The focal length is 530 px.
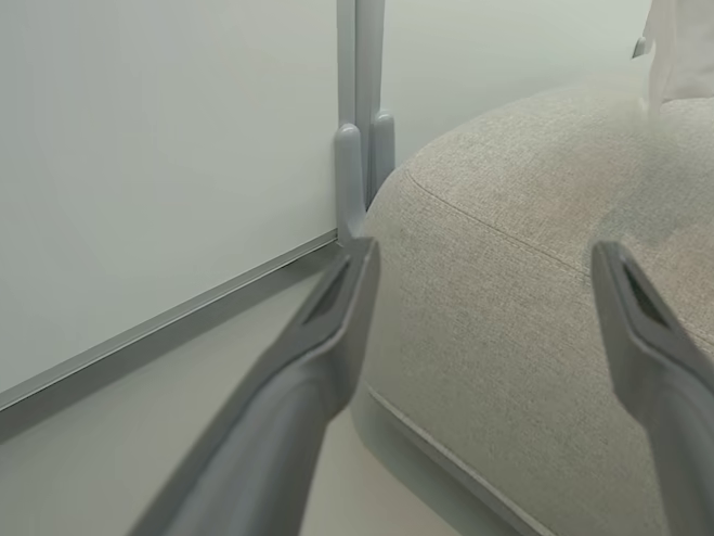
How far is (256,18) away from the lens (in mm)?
563

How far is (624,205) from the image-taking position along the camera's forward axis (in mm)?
346

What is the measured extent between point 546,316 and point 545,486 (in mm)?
138

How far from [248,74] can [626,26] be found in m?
1.050

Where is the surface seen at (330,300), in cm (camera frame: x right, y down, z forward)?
(-0.4, 0.5, 9.6)

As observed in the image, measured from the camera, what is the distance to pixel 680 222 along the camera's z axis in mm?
328

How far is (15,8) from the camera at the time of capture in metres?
0.432

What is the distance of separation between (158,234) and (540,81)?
0.781 metres

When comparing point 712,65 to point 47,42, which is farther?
point 47,42

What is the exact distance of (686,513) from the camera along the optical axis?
58mm

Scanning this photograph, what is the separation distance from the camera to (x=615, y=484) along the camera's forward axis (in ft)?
1.070

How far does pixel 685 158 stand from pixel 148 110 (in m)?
0.492

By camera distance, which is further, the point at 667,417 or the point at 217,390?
the point at 217,390

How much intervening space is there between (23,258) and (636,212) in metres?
0.527

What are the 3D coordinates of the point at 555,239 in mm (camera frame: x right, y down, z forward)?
(136, -19, 344)

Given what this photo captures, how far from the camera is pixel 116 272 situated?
1.986ft

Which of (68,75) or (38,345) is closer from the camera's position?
(68,75)

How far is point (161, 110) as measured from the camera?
0.548 metres

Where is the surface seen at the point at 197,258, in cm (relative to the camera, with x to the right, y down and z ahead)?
(-18.1, -1.3, 66.8)

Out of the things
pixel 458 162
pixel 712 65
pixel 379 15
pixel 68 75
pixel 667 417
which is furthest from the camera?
pixel 379 15

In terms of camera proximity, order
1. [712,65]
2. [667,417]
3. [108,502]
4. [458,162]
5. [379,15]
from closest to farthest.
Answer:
[667,417] < [712,65] < [458,162] < [108,502] < [379,15]

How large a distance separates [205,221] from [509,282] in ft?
1.332

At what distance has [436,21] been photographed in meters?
0.732
